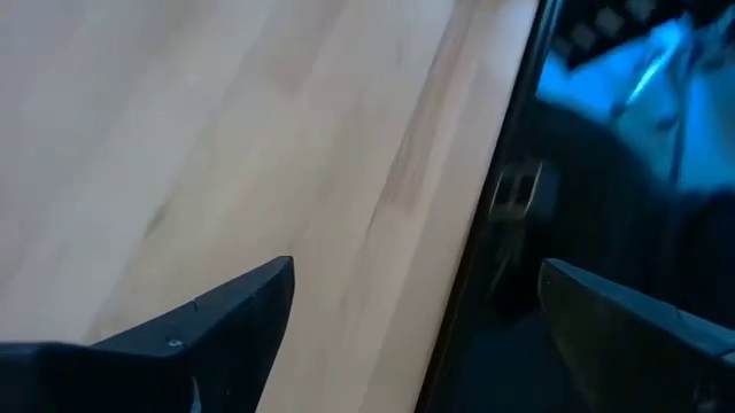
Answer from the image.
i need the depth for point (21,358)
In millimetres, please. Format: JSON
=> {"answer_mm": 35}
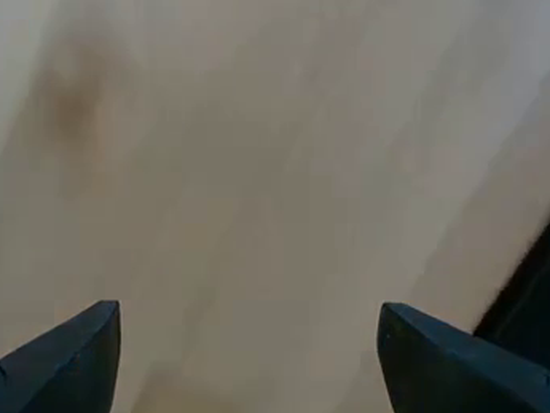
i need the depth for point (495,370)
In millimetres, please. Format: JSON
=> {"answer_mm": 77}
